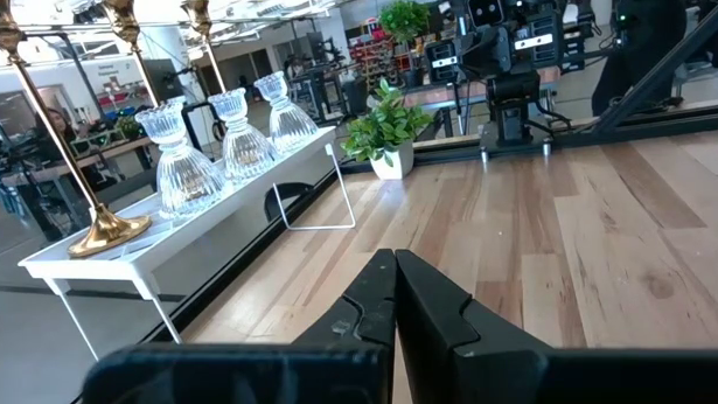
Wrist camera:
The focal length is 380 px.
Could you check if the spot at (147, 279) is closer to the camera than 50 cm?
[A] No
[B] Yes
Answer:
B
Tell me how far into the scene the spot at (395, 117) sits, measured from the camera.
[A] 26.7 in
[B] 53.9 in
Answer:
A
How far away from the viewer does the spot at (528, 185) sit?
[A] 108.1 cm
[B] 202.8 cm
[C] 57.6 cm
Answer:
C
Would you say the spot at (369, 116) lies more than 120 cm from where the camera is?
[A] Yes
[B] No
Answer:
B
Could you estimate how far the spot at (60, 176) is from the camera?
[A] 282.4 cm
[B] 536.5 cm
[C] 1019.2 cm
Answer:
A
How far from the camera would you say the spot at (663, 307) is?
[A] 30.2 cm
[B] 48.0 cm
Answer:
A
